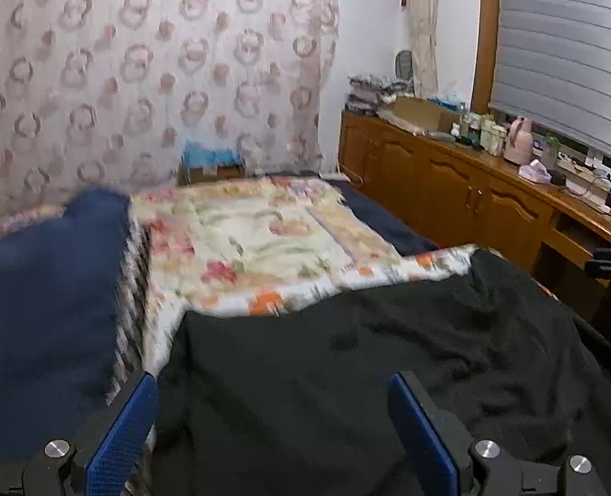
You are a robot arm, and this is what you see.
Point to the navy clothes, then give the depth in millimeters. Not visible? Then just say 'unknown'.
38,314, 156 mm

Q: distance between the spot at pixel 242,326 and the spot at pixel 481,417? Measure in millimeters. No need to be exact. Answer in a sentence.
Measured in 3D, the distance from the spot at pixel 242,326 to the spot at pixel 481,417 is 210 mm.

